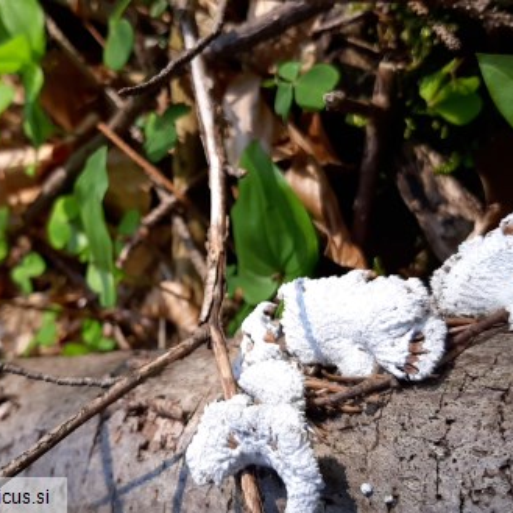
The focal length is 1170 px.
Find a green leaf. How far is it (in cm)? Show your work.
Location: (278, 229)
Endpoints: (258, 142), (273, 290)
Size in pixels = sqrt((273 - 258)^2 + (290 - 142)^2) = 149 px
True size ≈ 3.0 cm
Depth = focal length * true size / size in pixels = 1170 * 3.0 / 149 = 23.6 cm
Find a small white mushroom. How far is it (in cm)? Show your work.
Location: (364, 325)
Endpoints: (284, 311), (445, 339)
Size in pixels = sqrt((445 - 284)^2 + (339 - 311)^2) = 163 px
True size ≈ 2.8 cm
Depth = focal length * true size / size in pixels = 1170 * 2.8 / 163 = 20.1 cm
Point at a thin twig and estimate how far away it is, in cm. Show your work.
Location: (214, 237)
Endpoints: (191, 17), (247, 509)
Size in pixels = sqrt((247 - 191)^2 + (509 - 17)^2) = 495 px
True size ≈ 9.5 cm
Depth = focal length * true size / size in pixels = 1170 * 9.5 / 495 = 22.5 cm
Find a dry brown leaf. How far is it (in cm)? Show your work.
Location: (325, 211)
Endpoints: (295, 158), (354, 267)
Size in pixels = sqrt((354 - 295)^2 + (267 - 158)^2) = 124 px
True size ≈ 2.6 cm
Depth = focal length * true size / size in pixels = 1170 * 2.6 / 124 = 24.5 cm
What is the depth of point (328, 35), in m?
0.255
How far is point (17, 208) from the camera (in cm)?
32.5
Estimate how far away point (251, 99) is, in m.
0.263
